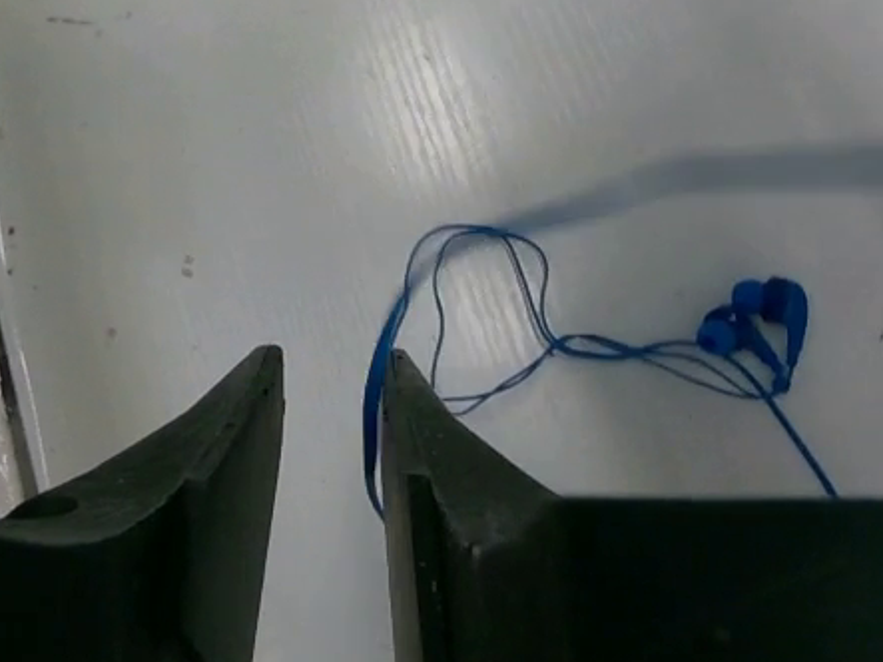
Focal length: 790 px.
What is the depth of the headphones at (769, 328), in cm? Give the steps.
Actual span: about 2.9 cm
Edges: (730, 303), (802, 349)
Apparent span = sqrt((802 - 730)^2 + (349 - 303)^2) = 85 px
Distance from the camera = focal length * actual span / apparent span = 790 * 2.9 / 85 = 27.0 cm
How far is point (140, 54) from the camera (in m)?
0.336
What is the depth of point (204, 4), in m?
0.335
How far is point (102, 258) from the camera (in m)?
0.320
